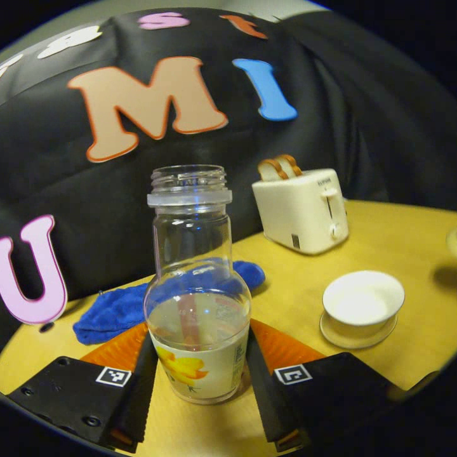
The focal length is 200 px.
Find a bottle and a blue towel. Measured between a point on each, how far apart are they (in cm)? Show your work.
Bottle: pixel (197, 292), depth ~ 8.7 cm
Blue towel: pixel (107, 315), depth ~ 26.5 cm
Difference across the image ~ 18.5 cm
Depth difference = 26.5 - 8.7 = 17.8 cm
Distance = sqrt(difference across the image**2 + depth difference**2) = sqrt(18.5**2 + 17.8**2) = 25.7 cm
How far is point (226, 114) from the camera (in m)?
0.471
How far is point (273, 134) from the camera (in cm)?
50.2
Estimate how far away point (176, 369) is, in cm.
9.4
